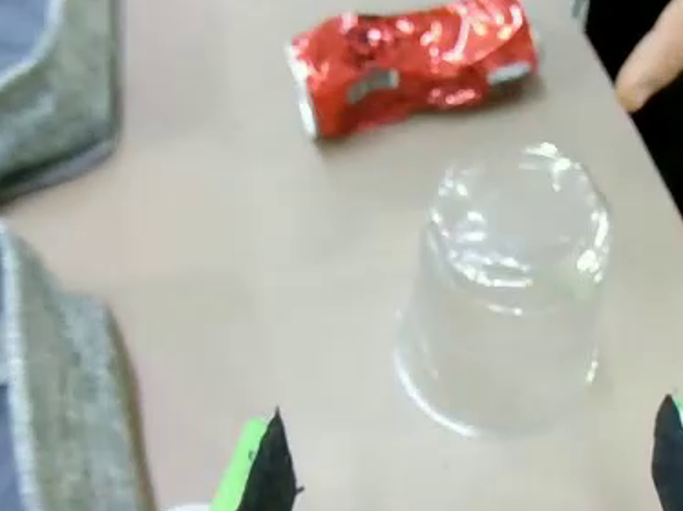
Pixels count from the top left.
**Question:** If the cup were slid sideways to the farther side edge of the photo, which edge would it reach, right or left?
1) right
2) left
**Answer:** 2

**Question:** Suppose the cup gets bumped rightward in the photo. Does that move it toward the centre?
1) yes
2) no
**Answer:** 2

